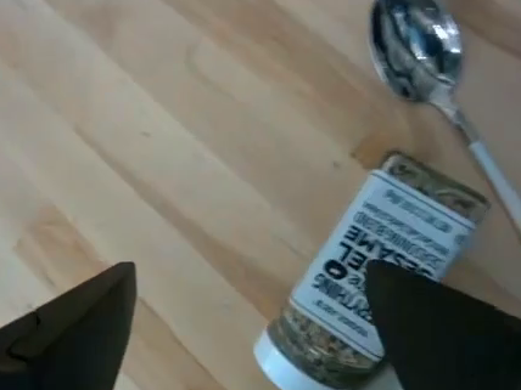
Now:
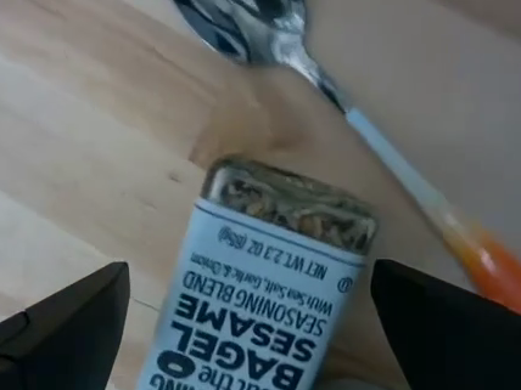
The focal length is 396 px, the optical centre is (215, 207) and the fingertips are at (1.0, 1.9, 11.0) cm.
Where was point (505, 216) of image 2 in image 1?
out of view
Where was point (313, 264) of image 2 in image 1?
[442, 222]
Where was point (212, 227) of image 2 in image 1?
[381, 188]
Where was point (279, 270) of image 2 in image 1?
[418, 221]
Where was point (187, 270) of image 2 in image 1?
[358, 211]
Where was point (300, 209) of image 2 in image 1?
[438, 189]
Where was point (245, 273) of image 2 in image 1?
[395, 220]
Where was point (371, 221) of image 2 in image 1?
[484, 206]
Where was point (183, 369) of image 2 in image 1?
[339, 274]
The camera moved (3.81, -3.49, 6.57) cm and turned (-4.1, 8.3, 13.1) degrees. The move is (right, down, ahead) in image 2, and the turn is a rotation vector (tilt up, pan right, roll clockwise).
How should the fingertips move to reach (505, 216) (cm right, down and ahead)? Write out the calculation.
In image 1: out of view, so can't triangulate
Depth by eye: about 12.3 cm
Right of the camera: about 9.2 cm
Down from the camera: about 0.3 cm
Offset = (right, down, depth) - fingertips = (9.2, 0.3, 12.3) - (1.0, 1.9, 11.0) = (8.2, -1.6, 1.3) cm
Between the fingers? no
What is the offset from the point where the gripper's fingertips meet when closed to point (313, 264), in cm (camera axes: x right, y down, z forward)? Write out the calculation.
In image 1: (442, 222)
Lens distortion: small
With the camera's turn undone = (442, 222) rotated by (4.1, -8.3, -13.1) degrees = (367, 151)
Disparity in y = 151 - 264 = -113 px
Pixels from centre = 151 - 207 = -56 px
Depth = (focal length * move down - pixels from centre * move ahead) / disparity = (396 * (-3.49) - (-56) * 6.57) / (-113) = (-1382.04 - (-367.92)) / (-113) = -1014.12 / (-113) = 9.0 cm
Right of the camera = (x - centre x) * depth / focal length = (313 - 215) * 9.0 / 396 = 2.2 cm
Down from the camera = (y - centre y) * depth / focal length = (264 - 207) * 9.0 / 396 = 1.3 cm
Offset = (right, down, depth) - fingertips = (2.2, 1.3, 9.0) - (1.0, 1.9, 11.0) = (1.2, -0.6, -2.0) cm
Between the fingers? maybe
